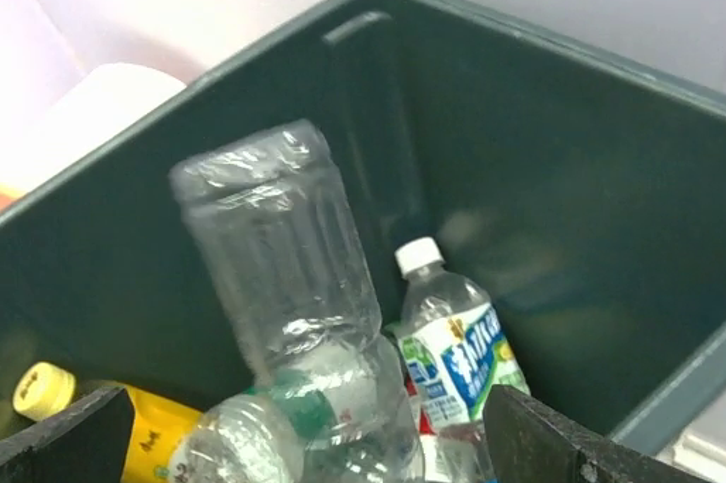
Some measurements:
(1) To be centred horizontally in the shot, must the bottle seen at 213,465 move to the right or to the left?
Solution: Right.
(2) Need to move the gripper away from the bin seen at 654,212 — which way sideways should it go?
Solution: Left.
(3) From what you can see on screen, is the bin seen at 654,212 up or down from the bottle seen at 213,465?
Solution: Up.
